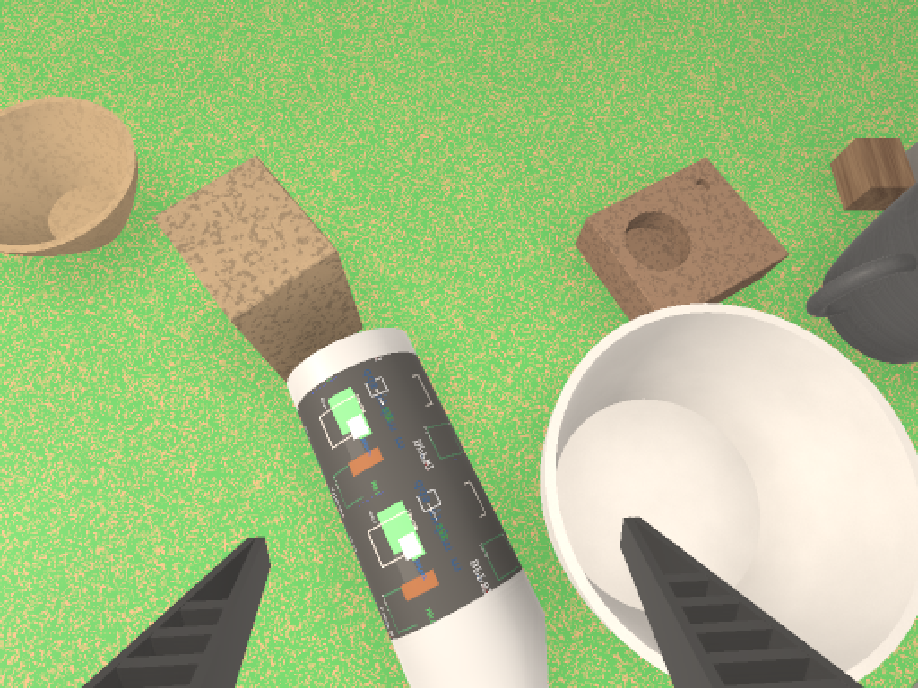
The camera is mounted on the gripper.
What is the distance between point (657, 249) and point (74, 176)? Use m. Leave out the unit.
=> 0.38
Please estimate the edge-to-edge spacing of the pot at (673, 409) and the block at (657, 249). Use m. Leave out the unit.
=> 0.03
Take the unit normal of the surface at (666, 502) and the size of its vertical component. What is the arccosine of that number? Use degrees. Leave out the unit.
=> 0
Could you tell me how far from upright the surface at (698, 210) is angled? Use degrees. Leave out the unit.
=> 90
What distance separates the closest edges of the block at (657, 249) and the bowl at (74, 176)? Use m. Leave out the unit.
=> 0.27
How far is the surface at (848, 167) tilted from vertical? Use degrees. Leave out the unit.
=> 0
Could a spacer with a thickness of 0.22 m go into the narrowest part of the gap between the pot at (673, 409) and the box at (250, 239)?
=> no
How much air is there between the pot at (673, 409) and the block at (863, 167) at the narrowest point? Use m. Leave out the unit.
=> 0.18
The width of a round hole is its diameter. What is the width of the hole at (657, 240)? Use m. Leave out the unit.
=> 0.04
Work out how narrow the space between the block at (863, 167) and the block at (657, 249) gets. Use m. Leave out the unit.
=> 0.09
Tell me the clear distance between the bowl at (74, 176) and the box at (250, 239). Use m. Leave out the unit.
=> 0.06
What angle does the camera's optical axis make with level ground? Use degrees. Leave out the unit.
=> 70
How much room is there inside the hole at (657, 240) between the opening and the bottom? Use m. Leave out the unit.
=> 0.02
